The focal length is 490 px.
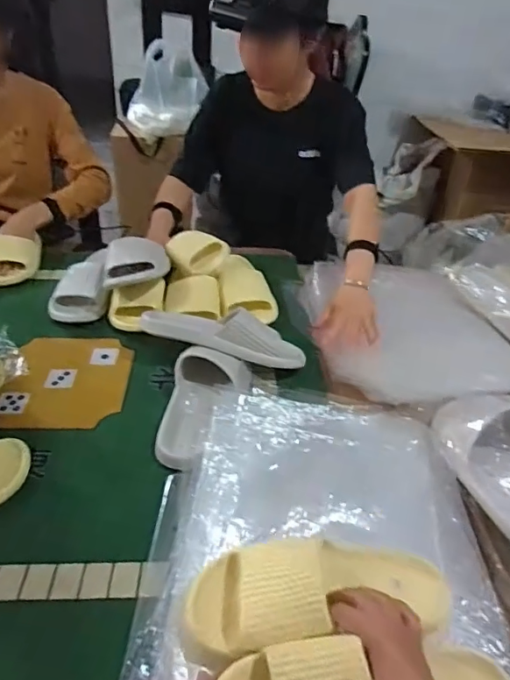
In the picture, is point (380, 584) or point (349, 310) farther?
point (349, 310)

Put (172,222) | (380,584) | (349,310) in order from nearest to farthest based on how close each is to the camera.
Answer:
(380,584) → (349,310) → (172,222)

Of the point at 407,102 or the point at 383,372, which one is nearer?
the point at 383,372

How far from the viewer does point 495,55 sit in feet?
7.100

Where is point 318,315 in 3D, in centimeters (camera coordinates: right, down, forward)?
(11.9, -4.5, 90.9)

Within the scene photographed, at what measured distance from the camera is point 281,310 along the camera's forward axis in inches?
36.23

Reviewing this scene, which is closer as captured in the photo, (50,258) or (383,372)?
(383,372)

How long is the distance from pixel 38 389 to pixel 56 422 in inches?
3.16

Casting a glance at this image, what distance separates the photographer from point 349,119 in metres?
1.052

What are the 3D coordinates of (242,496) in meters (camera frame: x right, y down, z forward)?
(-0.015, 0.185, 0.574)

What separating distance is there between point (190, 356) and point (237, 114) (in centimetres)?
66.7

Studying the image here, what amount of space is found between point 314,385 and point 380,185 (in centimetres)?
169.9

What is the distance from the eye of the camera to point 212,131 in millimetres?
1131

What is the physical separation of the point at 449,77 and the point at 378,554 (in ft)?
7.694

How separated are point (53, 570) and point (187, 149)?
3.059 feet

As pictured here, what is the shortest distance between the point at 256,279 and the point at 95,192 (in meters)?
0.505

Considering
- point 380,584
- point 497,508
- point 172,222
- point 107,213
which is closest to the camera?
point 380,584

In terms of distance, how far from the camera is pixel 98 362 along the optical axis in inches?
31.78

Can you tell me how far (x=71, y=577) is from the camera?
1.727ft

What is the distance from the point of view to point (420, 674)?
38.8 centimetres

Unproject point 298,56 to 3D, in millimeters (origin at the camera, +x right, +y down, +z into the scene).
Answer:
(85, -553, 948)

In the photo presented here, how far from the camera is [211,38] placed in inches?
84.10

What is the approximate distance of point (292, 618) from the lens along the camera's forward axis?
16.99 inches
